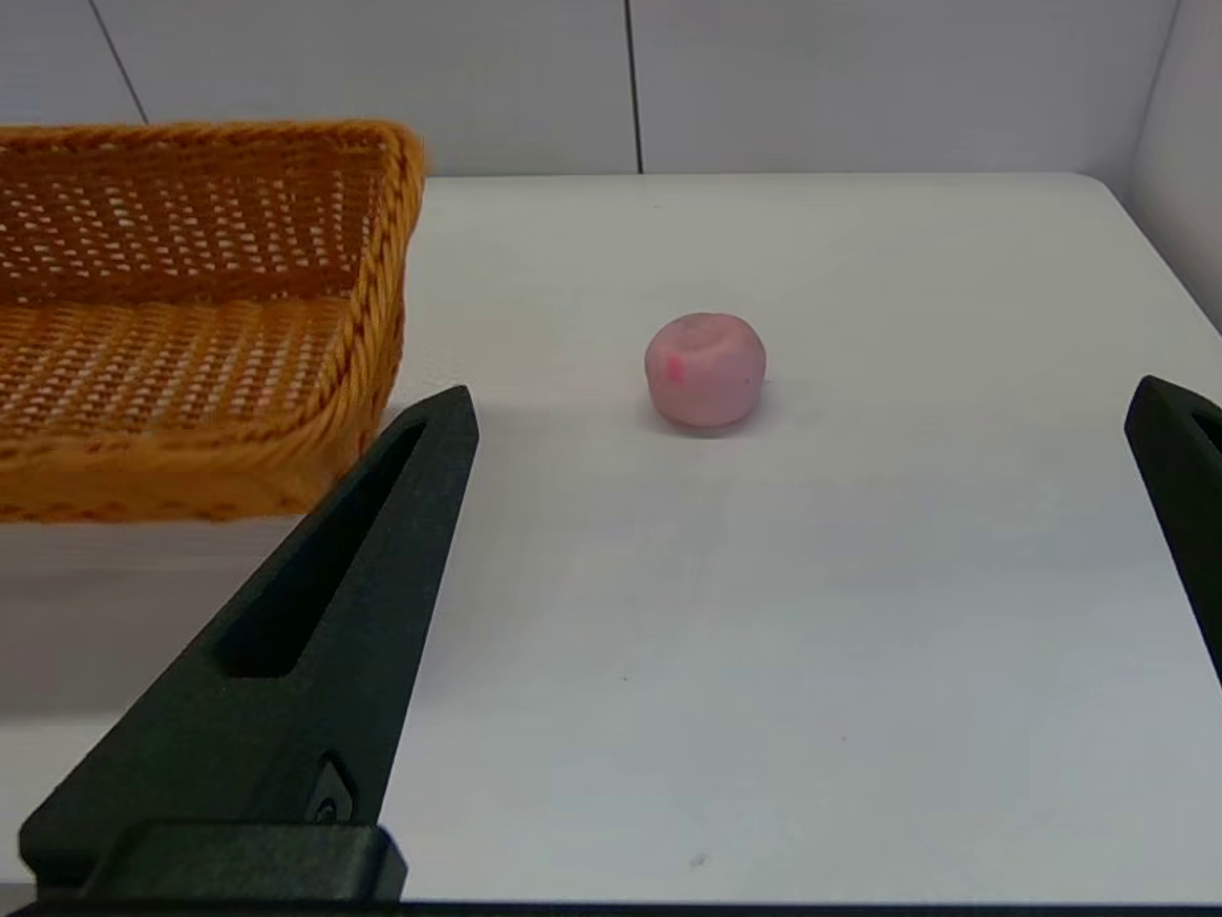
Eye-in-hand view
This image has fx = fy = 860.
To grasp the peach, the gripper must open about 5.8 cm.
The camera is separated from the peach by 40.1 cm.
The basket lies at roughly 41.0 cm from the camera.
